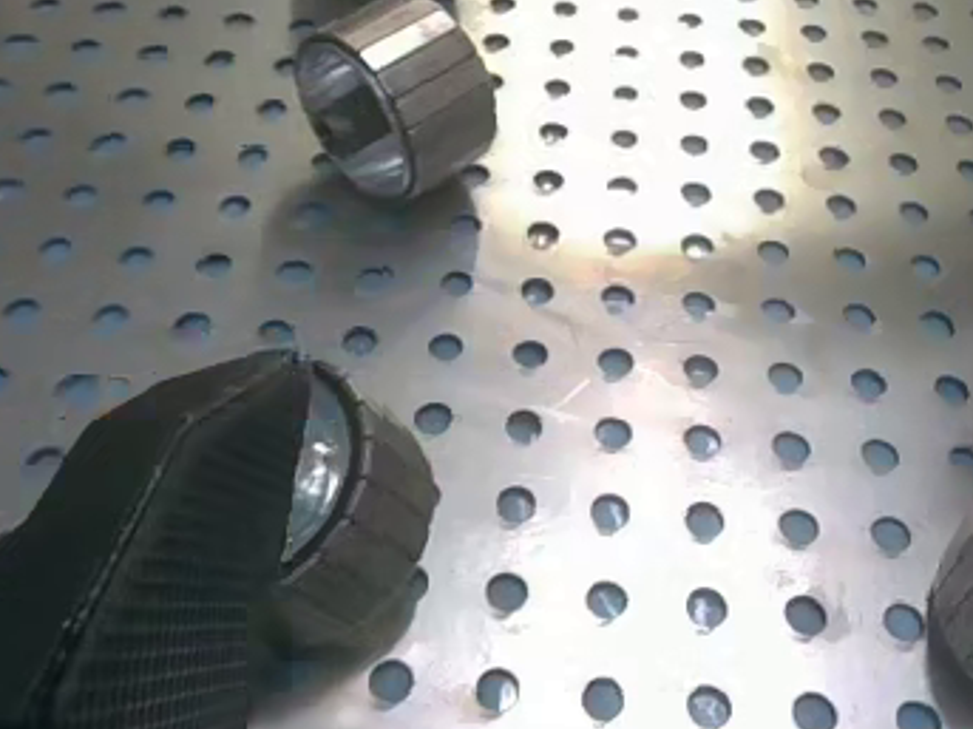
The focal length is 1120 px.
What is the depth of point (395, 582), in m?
0.155
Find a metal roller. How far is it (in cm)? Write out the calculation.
Position in the image: (398, 92)
Edges: (353, 16), (444, 179)
Size in the image = √((444 - 353)² + (179 - 16)²) = 187 px
True size ≈ 3.3 cm
Distance = focal length × true size / size in the image = 1120 × 3.3 / 187 = 19.8 cm
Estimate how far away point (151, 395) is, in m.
0.086
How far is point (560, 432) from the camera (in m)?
0.181
